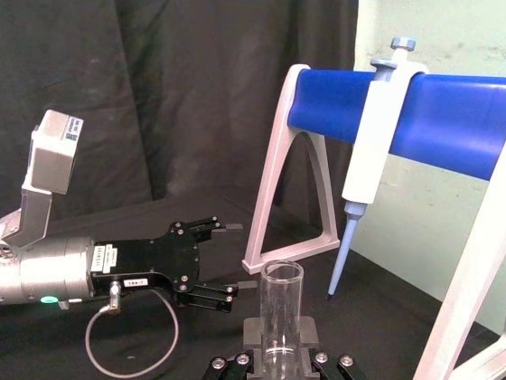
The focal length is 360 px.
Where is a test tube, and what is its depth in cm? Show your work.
Location: (275, 270)
Edge pixels: (262, 330), (299, 330)
Apparent span = 299 - 262 = 37 px
True span ~ 1.5 cm
Depth = focal length * true span / apparent span = 360 * 1.5 / 37 = 14.6 cm
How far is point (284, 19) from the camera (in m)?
0.729
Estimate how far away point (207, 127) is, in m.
0.760
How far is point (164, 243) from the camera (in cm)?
34.9
